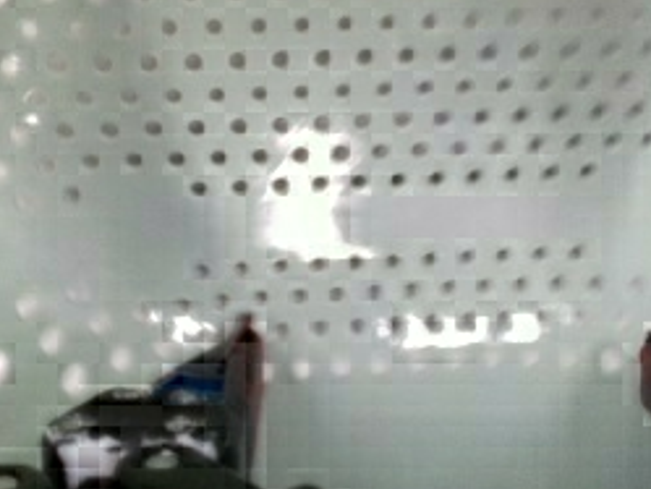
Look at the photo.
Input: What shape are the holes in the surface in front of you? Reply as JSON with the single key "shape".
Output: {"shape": "round"}
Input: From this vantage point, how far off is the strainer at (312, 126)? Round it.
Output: roughly 20cm
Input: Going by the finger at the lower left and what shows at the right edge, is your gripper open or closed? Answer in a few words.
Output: It looks open.
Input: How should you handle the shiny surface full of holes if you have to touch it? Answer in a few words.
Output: Gently, to avoid scratching it.
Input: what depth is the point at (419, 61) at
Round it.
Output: roughly 19cm
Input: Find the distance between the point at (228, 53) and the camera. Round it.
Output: roughly 19cm
